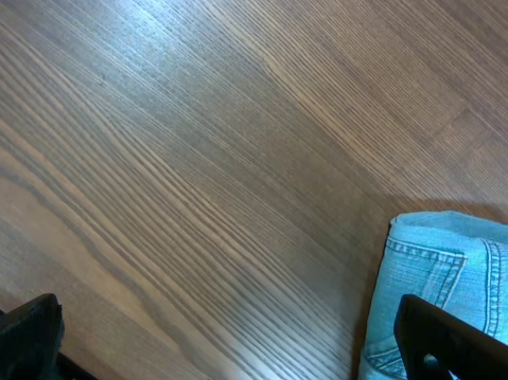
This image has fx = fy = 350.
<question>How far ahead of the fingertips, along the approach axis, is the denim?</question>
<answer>0.158 m.</answer>
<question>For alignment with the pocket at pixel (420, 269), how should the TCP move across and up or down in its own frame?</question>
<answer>0.166 m to the right, then 0.122 m down.</answer>
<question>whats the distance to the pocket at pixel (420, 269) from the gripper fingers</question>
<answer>0.265 m.</answer>
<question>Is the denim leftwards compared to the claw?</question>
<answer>No.</answer>
